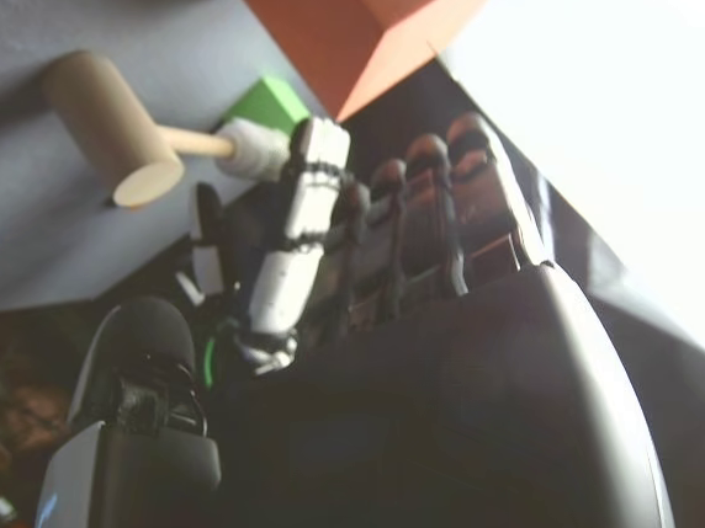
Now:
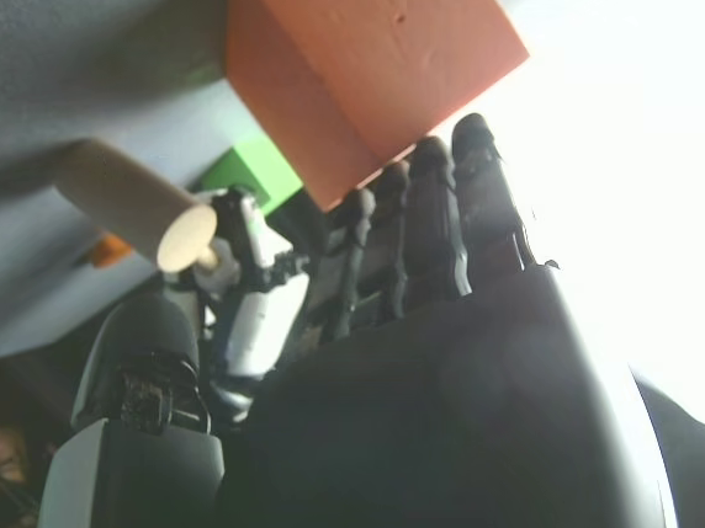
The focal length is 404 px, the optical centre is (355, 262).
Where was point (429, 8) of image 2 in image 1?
out of view
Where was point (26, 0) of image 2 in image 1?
out of view
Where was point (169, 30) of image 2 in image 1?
out of view
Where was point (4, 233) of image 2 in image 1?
[32, 150]
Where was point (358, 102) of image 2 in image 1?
out of view
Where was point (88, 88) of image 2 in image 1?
out of view
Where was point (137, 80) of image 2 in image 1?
out of view
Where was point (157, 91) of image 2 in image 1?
out of view
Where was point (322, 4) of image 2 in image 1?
out of view
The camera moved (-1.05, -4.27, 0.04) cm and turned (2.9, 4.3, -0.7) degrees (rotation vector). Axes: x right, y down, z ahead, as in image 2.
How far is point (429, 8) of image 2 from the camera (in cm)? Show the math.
In image 1: out of view, so can't triangulate
Estimated depth ≈ 17.7 cm
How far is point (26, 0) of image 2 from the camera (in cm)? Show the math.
In image 1: out of view, so can't triangulate
Estimated depth ≈ 11.8 cm
